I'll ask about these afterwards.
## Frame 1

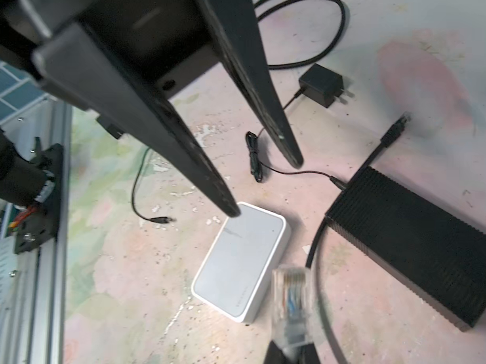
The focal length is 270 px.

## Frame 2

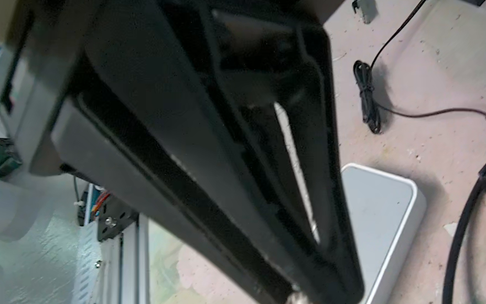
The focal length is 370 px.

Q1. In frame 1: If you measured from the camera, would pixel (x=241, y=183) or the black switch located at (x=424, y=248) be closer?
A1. the black switch located at (x=424, y=248)

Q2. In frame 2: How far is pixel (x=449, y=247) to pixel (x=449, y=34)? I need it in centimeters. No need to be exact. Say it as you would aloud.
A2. seventeen centimetres

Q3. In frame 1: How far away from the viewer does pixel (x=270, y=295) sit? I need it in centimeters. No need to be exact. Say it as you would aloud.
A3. twenty-six centimetres

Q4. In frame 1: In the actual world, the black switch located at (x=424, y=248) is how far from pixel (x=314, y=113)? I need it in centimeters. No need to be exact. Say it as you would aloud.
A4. twenty-one centimetres

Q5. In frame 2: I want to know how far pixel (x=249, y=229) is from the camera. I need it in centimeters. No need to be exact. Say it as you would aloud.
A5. eight centimetres

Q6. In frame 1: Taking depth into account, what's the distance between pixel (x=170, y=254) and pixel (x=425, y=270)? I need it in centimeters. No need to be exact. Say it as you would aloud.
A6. twenty-eight centimetres

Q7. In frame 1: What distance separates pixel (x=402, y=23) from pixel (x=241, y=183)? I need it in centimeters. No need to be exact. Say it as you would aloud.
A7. thirty-two centimetres

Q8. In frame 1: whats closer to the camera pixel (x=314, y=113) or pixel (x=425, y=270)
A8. pixel (x=425, y=270)

